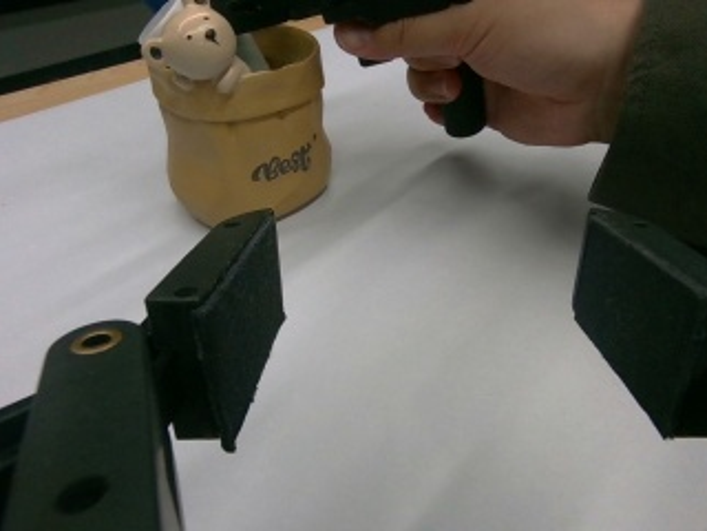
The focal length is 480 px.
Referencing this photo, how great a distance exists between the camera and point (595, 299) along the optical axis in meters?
0.099

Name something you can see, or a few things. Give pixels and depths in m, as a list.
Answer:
- tan bear-trimmed holder [248, 142]: 0.221 m

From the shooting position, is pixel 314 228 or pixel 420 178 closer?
pixel 314 228

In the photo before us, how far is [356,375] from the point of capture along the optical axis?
0.615ft

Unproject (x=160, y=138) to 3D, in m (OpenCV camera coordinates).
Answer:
(-0.127, -0.084, 0.328)

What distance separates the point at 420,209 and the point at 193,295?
19.8 cm

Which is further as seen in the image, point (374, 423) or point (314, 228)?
point (314, 228)

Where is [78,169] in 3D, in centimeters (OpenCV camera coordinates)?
(-16.4, -5.8, 30.2)

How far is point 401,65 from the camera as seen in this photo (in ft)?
1.361

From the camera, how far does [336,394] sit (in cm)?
18.1

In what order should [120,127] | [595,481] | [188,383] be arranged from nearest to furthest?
[188,383] → [595,481] → [120,127]

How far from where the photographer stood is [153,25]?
204 millimetres

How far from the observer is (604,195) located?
0.704ft

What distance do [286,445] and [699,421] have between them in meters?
0.127

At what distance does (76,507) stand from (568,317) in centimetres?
19.6

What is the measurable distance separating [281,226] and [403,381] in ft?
0.370

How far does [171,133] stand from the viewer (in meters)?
0.234

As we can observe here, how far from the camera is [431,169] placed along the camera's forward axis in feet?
0.962
